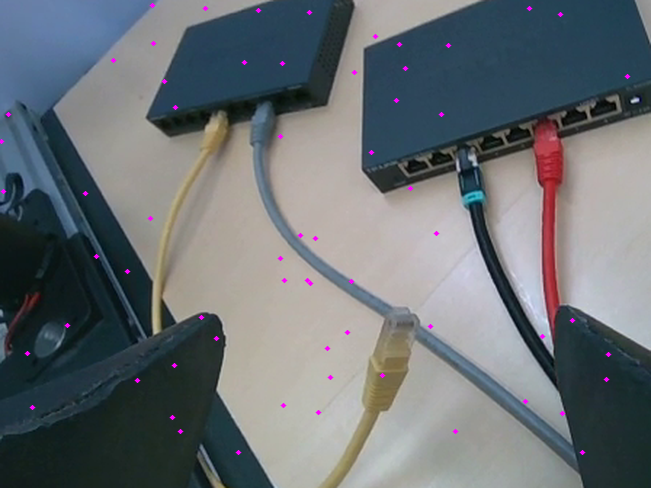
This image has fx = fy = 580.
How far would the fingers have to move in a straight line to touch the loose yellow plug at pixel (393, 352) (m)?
approximately 0.060 meters
